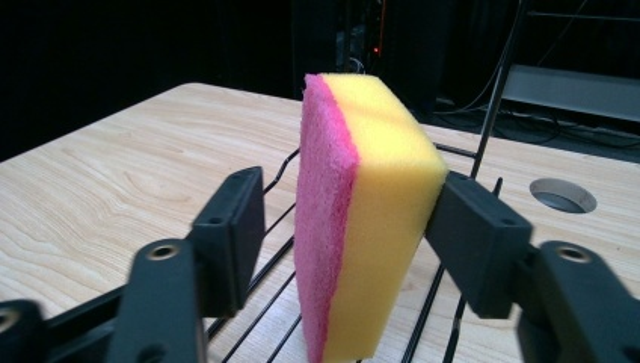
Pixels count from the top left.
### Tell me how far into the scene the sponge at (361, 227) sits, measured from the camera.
Approximately 9.0 centimetres.

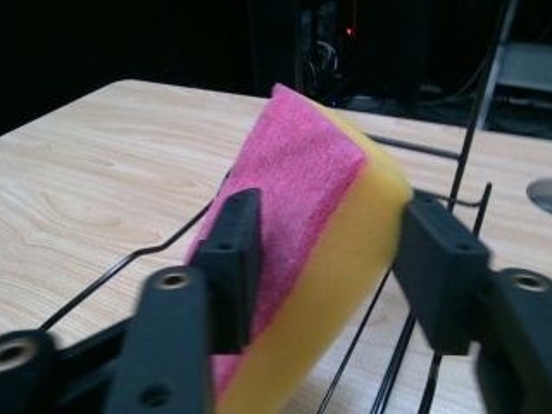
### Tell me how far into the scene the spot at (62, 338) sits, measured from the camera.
Approximately 21.8 centimetres.

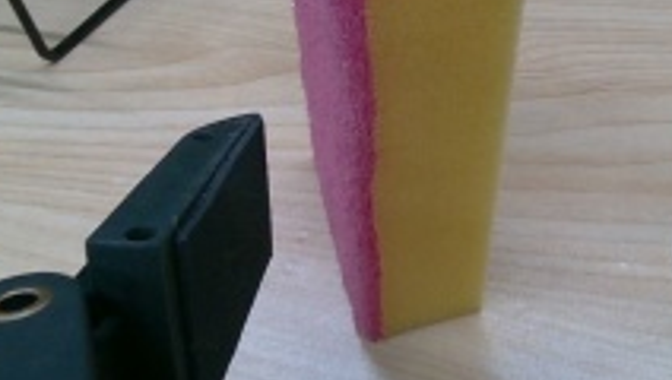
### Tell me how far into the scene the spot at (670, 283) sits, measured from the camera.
Approximately 16.3 centimetres.

